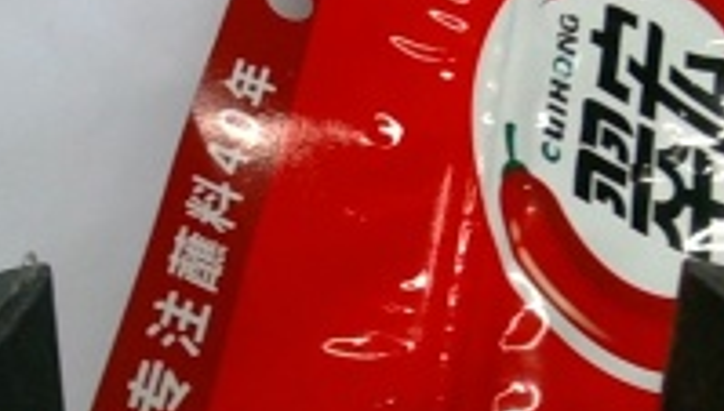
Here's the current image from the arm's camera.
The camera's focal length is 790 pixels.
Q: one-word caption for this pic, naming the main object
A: Packet
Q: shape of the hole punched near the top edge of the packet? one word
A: Round
Q: When you look at this picture and think about how far things are from the camera, which would you say is nearer, the spot at (212,103) or the spot at (150,172)?
A: the spot at (212,103)
Q: Tell me the distance between the white lettering located at (209,256) and the spot at (187,92). (Unit: centimeters)
A: approximately 5.6 centimetres
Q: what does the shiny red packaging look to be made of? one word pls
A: Plastic
Q: How far away from the viewer does the spot at (427,118) sit? (Unit: centimeters)
A: approximately 13.5 centimetres
Q: Which has more distance from the camera: the spot at (147,409) or the spot at (187,92)?
A: the spot at (187,92)
